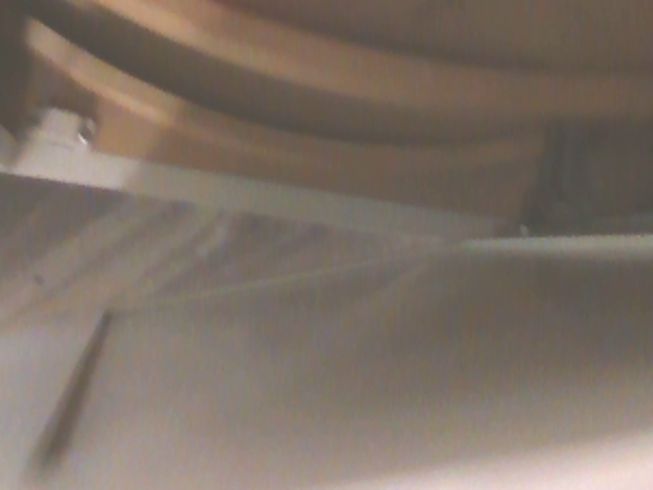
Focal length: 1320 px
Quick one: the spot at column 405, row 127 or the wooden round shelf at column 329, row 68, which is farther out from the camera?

The spot at column 405, row 127, it's more distant.

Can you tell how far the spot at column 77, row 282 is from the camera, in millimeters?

Roughly 915 millimeters from the viewpoint.

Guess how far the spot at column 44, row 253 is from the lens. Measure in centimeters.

91.1 centimeters from the camera.

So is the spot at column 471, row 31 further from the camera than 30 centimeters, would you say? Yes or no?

Yes

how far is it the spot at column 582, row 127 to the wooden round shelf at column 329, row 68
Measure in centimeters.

Straight line: 35.6 centimeters.

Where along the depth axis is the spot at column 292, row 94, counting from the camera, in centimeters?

About 80.5 centimeters.

